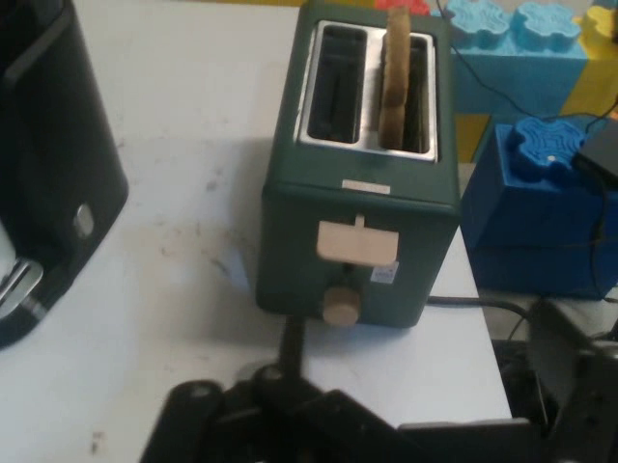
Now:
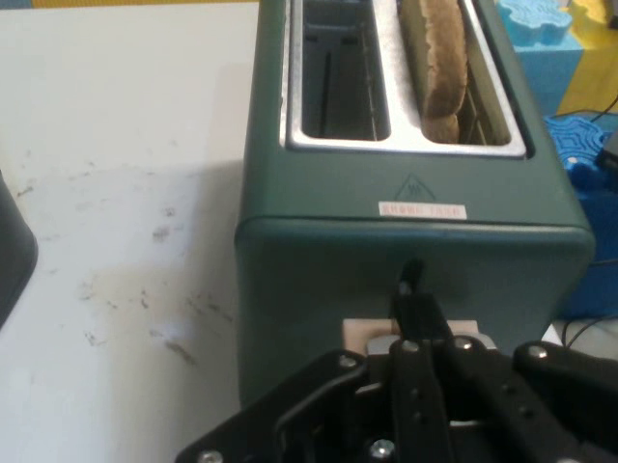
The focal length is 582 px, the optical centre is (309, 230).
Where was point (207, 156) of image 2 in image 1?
[247, 133]
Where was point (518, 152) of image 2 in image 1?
[431, 158]
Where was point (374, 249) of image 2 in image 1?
[337, 205]
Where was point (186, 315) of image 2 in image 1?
[225, 242]
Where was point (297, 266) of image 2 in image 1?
[295, 210]
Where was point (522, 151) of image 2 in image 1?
[435, 157]
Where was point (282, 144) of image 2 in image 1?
[294, 140]
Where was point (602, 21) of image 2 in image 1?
[607, 35]
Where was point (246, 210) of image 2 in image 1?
[270, 177]
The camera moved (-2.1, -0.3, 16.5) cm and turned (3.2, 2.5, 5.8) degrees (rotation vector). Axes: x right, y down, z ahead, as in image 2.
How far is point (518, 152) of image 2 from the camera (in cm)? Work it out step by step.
In image 1: (431, 158)
Lens distortion: small
Without the rotation = (431, 158) rotated by (-3.2, -2.5, -5.8) degrees = (398, 181)
Disparity in x = 398 - 518 = -120 px
Pixels from centre = 398 - 309 = 89 px
Depth = (focal length × move right - pixels from centre × move ahead) / disparity = (582 × (-2.1) - 89 × 16.5) / (-120) = (-1222.2 - 1468.5) / (-120) = -2690.7 / (-120) = 22.4 cm
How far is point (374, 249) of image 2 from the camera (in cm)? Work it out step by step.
In image 1: (337, 205)
Lens distortion: small
Without the rotation = (337, 205) rotated by (-3.2, -2.5, -5.8) degrees = (311, 236)
Disparity in x = 311 - 374 = -63 px
Pixels from centre = 311 - 309 = 2 px
Depth = (focal length × move right - pixels from centre × move ahead) / disparity = (582 × (-2.1) - 2 × 16.5) / (-63) = (-1222.2 - 33) / (-63) = -1255.2 / (-63) = 19.9 cm
